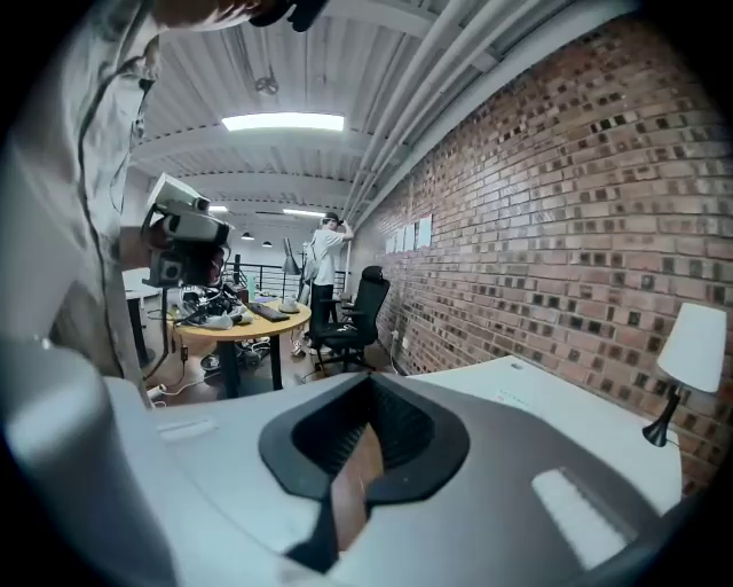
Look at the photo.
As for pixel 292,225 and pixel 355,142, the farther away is pixel 292,225.
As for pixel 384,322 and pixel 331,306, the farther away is pixel 384,322.
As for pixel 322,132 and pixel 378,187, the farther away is pixel 378,187.
